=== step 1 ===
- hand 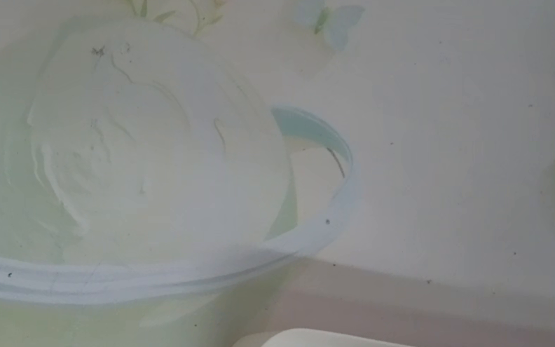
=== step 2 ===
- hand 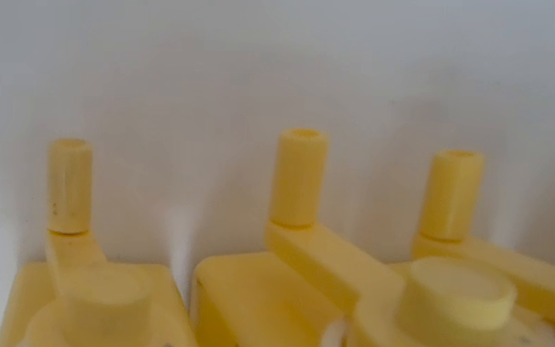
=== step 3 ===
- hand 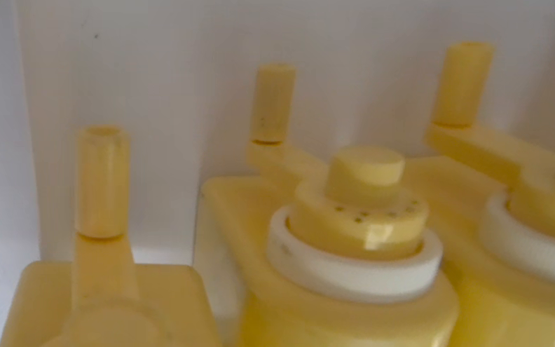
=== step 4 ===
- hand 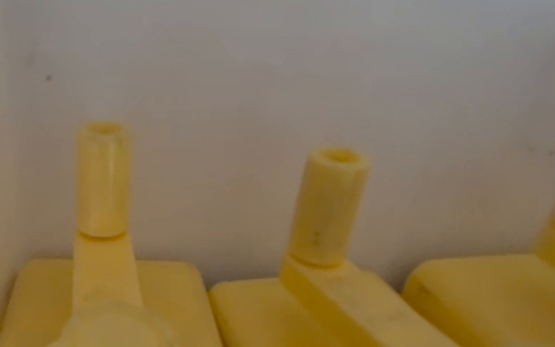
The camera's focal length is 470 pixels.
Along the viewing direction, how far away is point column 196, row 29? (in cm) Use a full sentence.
Judging by eye, point column 196, row 29 is 10.2 cm from the camera.
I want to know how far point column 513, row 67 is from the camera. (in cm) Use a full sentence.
Point column 513, row 67 is at a depth of 12.7 cm.
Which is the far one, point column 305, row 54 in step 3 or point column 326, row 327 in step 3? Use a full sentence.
Ranking point column 305, row 54 in step 3 and point column 326, row 327 in step 3 by depth, the farther comes out as point column 305, row 54 in step 3.
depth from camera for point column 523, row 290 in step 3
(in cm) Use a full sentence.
In camera coordinates, point column 523, row 290 in step 3 has a depth of 11.7 cm.
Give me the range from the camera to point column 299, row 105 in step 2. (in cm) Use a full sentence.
The z-distance from the camera to point column 299, row 105 in step 2 is 14.4 cm.
